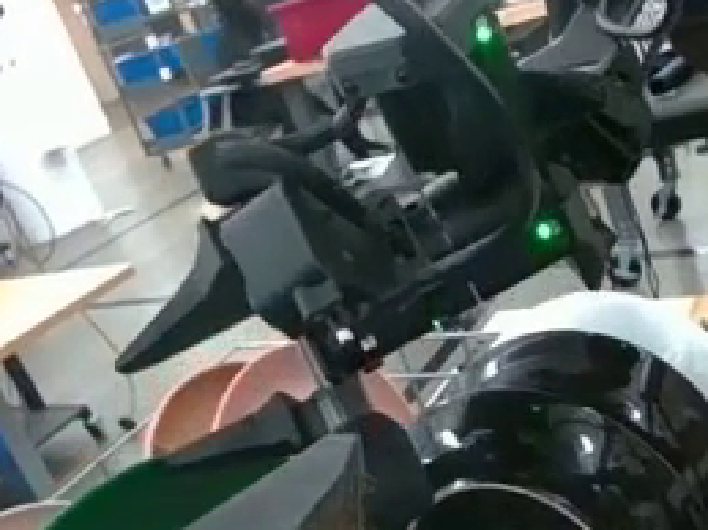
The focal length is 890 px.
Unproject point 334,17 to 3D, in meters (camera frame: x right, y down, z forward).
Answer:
(-0.050, -0.809, 2.996)

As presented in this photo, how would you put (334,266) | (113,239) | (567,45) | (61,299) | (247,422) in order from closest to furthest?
(334,266)
(247,422)
(567,45)
(61,299)
(113,239)

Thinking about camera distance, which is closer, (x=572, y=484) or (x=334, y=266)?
(x=334, y=266)

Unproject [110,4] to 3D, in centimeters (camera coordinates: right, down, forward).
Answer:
(-136.6, -148.7, 539.4)

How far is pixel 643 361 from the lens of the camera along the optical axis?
0.464m

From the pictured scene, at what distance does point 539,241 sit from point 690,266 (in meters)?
2.647

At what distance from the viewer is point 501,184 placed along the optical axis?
361mm

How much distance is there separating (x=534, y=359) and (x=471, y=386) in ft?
0.128

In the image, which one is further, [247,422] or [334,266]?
[247,422]

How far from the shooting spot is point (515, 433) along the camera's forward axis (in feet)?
1.451

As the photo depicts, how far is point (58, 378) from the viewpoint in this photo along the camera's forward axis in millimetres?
3623

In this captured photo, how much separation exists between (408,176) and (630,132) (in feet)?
0.346

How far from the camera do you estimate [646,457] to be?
42.6cm

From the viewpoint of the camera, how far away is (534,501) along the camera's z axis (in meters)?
0.421

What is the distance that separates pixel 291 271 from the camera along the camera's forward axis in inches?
13.50

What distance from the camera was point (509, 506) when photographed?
43.0 centimetres

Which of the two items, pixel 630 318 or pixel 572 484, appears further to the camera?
pixel 630 318

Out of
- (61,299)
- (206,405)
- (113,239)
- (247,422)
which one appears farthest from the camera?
(113,239)

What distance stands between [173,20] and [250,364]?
16.742 ft

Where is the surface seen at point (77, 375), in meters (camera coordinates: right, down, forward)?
(-1.067, 0.442, 3.629)

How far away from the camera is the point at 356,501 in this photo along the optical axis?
99 millimetres

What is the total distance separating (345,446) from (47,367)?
12.593ft

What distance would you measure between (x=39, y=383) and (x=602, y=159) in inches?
136.23
